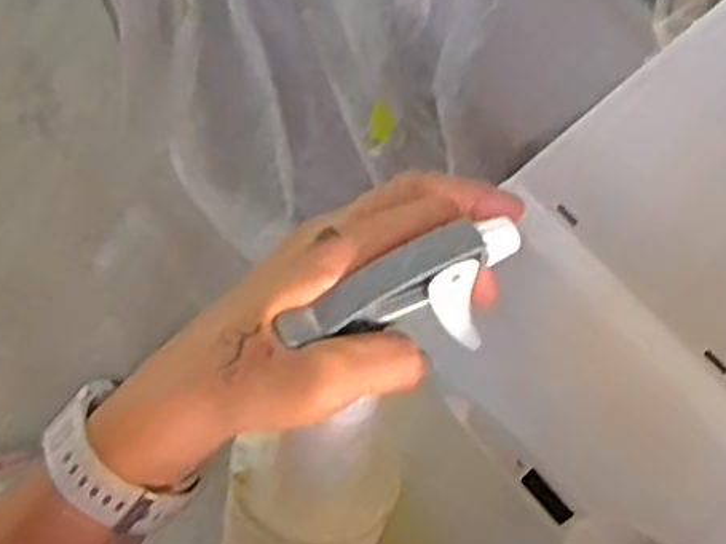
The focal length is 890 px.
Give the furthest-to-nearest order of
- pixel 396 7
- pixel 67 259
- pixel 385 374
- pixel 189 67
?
1. pixel 67 259
2. pixel 189 67
3. pixel 396 7
4. pixel 385 374

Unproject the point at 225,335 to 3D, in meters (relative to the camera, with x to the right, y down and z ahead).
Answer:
(-0.051, 0.024, 0.339)

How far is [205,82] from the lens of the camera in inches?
30.14

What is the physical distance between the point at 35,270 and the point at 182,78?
1195 millimetres

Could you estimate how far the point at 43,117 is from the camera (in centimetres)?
193.8

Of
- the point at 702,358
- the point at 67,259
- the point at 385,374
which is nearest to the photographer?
the point at 385,374

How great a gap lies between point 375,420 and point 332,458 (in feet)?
0.084

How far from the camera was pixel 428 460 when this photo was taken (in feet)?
1.821

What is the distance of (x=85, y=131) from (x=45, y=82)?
131 millimetres

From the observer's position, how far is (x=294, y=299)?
33.8cm

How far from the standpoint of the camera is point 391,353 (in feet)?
1.096

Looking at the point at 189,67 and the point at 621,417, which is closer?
the point at 621,417

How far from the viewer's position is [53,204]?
1.883 m

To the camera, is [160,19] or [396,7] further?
[160,19]

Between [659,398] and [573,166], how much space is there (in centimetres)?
11.4

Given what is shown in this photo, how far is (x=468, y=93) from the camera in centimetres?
51.6

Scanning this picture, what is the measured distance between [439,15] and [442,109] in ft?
0.178

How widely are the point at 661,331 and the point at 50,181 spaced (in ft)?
5.596

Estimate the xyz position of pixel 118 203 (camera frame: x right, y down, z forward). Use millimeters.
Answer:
(-501, -139, 1894)

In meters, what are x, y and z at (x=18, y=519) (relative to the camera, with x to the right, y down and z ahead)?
(-0.137, 0.099, 0.363)

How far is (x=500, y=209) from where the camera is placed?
1.308ft

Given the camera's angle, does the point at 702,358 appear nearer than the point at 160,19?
Yes

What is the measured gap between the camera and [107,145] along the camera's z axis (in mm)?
1905
